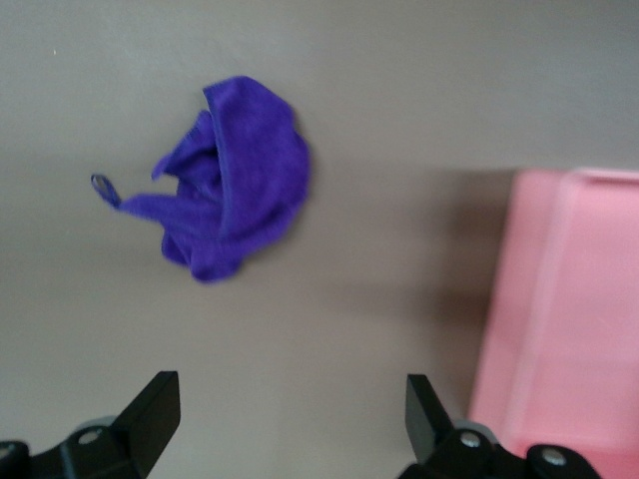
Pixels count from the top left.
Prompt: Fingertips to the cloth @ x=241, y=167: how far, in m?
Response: ~0.210 m

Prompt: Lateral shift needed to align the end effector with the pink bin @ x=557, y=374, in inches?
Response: 10.4 in to the right

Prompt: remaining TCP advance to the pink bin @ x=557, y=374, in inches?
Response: ~9.1 in

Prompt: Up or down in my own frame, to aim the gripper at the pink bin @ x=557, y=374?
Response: down

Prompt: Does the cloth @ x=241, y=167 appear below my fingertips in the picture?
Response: no

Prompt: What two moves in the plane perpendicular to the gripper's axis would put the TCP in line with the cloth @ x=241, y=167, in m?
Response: 0.055 m to the left / 0.102 m up

